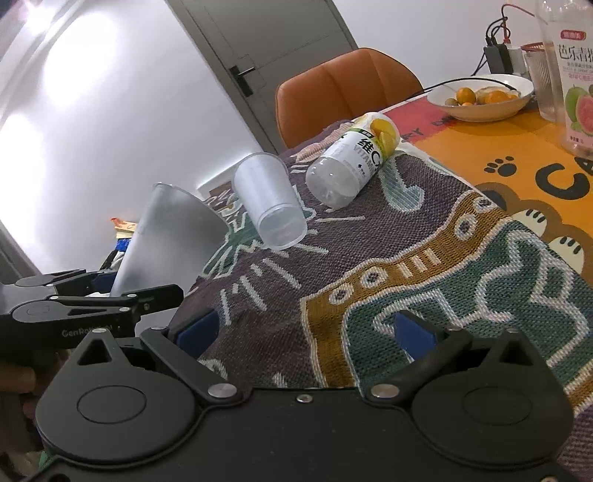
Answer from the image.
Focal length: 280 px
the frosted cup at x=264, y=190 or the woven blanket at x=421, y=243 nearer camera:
the woven blanket
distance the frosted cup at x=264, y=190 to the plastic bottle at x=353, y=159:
4.2 inches
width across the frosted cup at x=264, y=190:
2.3 inches
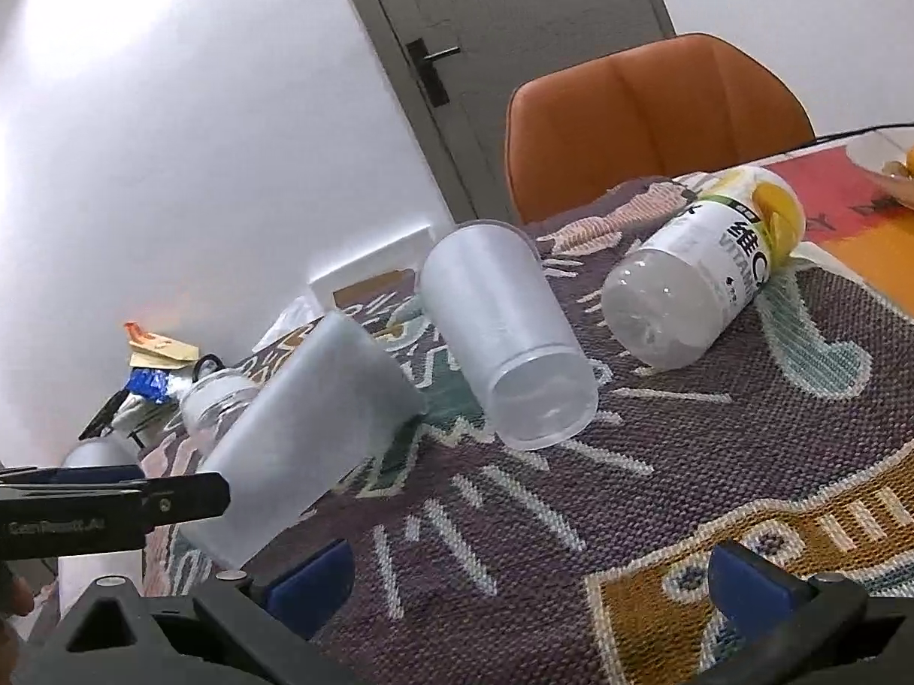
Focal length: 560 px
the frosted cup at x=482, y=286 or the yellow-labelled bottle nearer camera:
the yellow-labelled bottle
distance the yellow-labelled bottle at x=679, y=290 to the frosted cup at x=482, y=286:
4.1 inches
